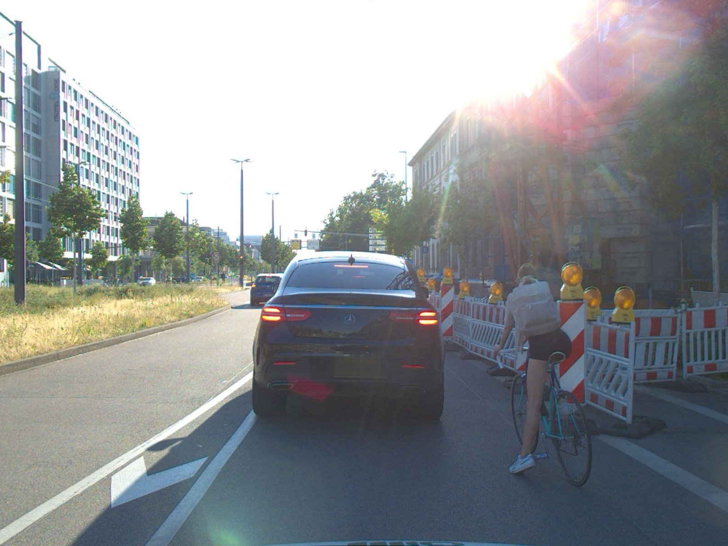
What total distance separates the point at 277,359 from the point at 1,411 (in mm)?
3305

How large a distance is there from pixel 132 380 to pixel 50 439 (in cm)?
362

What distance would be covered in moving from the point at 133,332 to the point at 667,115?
39.0ft

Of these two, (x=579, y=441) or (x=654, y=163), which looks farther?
(x=654, y=163)

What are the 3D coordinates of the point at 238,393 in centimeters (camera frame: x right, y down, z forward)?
(-157, 143, 916)

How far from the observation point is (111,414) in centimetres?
786

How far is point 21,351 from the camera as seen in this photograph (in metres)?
11.9

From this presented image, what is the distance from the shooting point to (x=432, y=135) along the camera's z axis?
59.0 meters

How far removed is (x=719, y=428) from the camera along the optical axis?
7.59m

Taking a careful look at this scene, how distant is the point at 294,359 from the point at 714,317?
6.63 m

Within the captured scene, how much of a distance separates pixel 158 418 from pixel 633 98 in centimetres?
928

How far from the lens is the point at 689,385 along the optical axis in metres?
10.1

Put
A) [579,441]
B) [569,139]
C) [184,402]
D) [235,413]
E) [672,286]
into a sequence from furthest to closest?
[672,286] > [569,139] > [184,402] > [235,413] > [579,441]

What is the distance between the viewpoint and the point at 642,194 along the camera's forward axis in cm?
1600

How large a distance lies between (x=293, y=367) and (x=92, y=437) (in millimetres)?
1928

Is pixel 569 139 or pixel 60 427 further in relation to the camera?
pixel 569 139

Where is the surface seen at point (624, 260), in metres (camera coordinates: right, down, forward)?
(5.84, -0.28, 16.43)

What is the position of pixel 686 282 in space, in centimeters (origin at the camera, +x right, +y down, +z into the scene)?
(759, 20, 1725)

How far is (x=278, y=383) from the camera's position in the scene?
23.0 ft

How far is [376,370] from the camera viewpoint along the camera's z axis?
696 cm

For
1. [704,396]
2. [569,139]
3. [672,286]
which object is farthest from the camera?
[672,286]

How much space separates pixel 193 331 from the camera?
18.9m

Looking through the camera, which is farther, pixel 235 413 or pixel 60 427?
pixel 235 413
